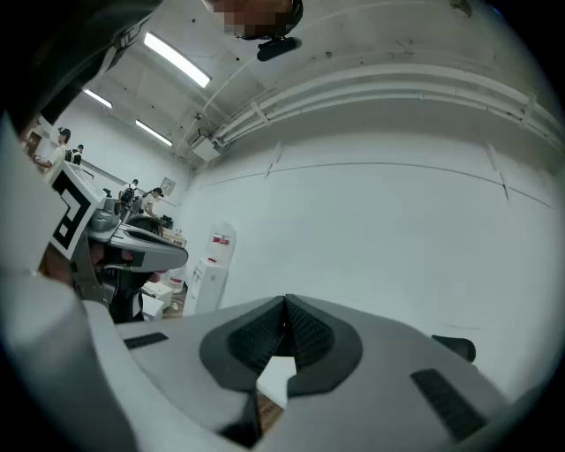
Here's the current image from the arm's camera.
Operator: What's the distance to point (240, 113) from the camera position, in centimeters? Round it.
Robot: Roughly 186 cm.
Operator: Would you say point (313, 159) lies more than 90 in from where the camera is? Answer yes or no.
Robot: no
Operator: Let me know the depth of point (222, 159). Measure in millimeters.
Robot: Point (222, 159) sits about 3111 mm away.
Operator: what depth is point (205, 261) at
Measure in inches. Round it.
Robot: Roughly 52 in from the viewpoint.
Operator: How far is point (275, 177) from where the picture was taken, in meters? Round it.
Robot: Somewhere near 1.62 m.
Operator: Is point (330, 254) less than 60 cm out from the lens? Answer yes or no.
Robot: no
